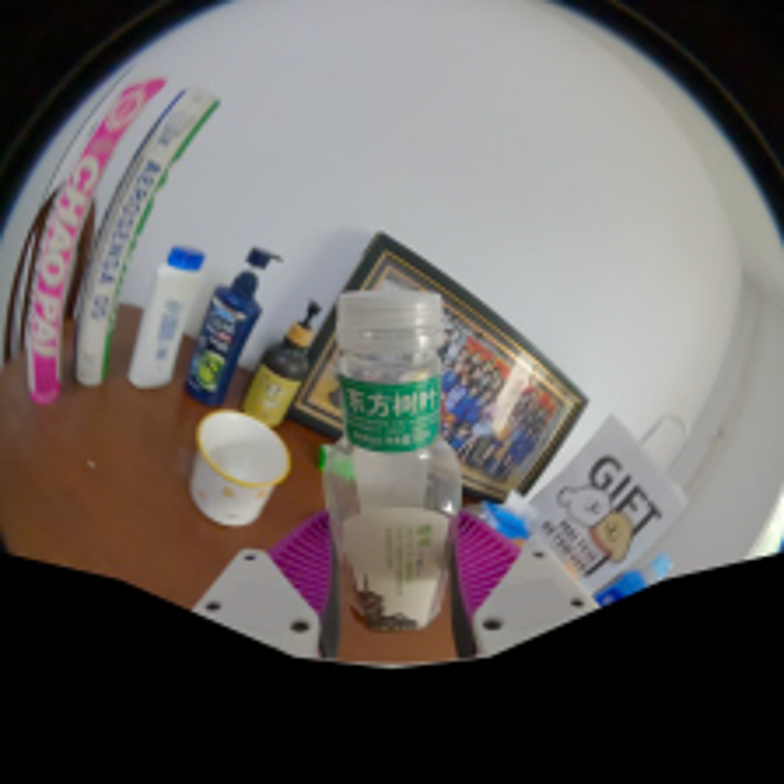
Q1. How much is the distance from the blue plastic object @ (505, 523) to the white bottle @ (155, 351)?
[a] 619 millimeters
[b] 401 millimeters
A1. [a] 619 millimeters

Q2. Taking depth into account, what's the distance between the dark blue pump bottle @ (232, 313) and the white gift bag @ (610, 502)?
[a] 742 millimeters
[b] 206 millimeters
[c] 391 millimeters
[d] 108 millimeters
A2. [a] 742 millimeters

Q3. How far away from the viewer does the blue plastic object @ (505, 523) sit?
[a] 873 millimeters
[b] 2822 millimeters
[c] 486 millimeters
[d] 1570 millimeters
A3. [c] 486 millimeters

